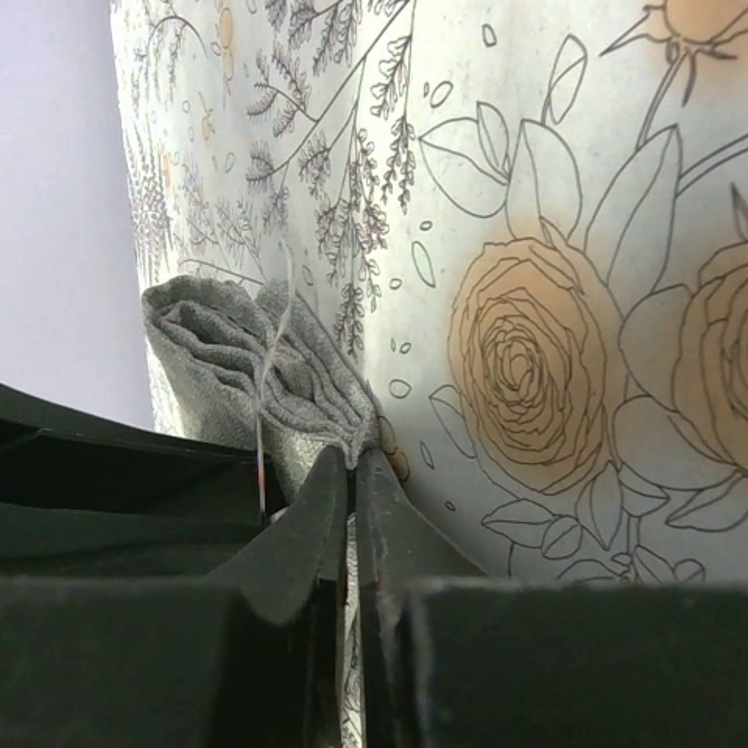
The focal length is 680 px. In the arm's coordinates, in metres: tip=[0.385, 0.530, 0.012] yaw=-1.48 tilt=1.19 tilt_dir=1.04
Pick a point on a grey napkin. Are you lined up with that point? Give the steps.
Grey napkin: pixel (212, 328)
Where the gripper would land if it went straight down: (355, 464)
Offset right in the image: about -0.052 m
Offset up in the image: about 0.022 m
Image right, in the arm's axes = (cos(yaw), sin(yaw)) = (cos(-1.48), sin(-1.48)) = (0.091, -0.996)
Image up, in the arm's axes = (-sin(yaw), cos(yaw)) = (0.996, 0.091)
Move = offset right * image right + offset up * image up = -0.052 * (0.091, -0.996) + 0.022 * (0.996, 0.091) = (0.017, 0.054) m
Goal = tip + move = (0.385, 0.530) + (0.017, 0.054) = (0.402, 0.584) m
Length of the move = sqrt(0.017^2 + 0.054^2) = 0.057 m
Lined up (within 0.02 m)? 0.057 >= 0.02, so no
